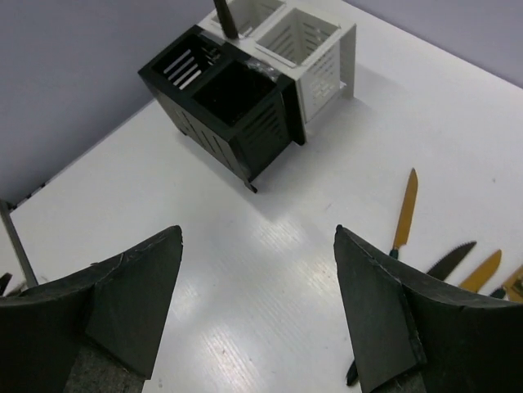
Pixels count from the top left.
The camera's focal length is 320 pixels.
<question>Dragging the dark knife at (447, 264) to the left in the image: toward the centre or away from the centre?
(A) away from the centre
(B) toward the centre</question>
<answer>B</answer>
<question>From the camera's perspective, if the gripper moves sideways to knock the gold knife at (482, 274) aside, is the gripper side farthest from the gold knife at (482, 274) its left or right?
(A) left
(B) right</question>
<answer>A</answer>
